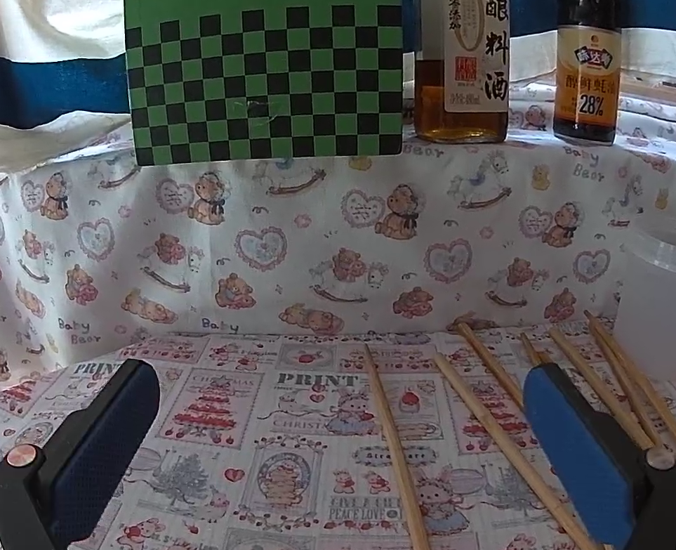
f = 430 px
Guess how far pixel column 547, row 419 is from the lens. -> approx. 9.1 centimetres
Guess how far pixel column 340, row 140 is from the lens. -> approx. 25.3 centimetres
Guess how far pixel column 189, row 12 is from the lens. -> approx. 21.1 centimetres
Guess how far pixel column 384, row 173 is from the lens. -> approx. 28.0 centimetres
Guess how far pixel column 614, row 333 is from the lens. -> approx. 29.7 centimetres
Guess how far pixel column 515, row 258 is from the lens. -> approx. 31.0 centimetres
